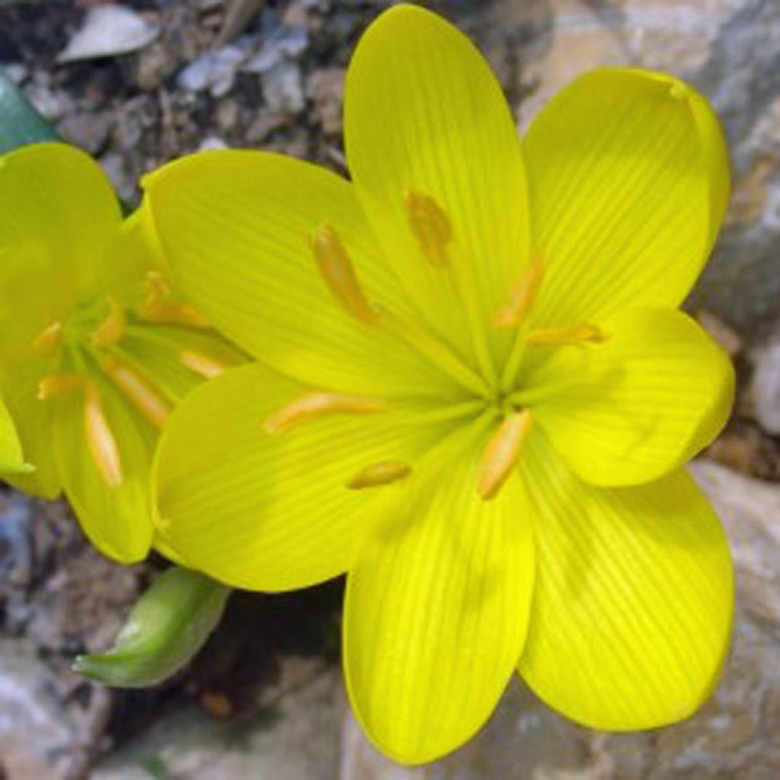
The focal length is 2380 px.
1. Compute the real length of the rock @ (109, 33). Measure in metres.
0.012 m
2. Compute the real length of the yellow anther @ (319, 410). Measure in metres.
0.010 m
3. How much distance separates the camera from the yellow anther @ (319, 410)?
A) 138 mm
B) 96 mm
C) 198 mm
C)
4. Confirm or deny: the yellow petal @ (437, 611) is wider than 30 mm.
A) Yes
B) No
B)
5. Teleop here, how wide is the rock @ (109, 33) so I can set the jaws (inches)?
0.2 in
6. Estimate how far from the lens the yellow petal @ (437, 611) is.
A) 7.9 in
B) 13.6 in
A)
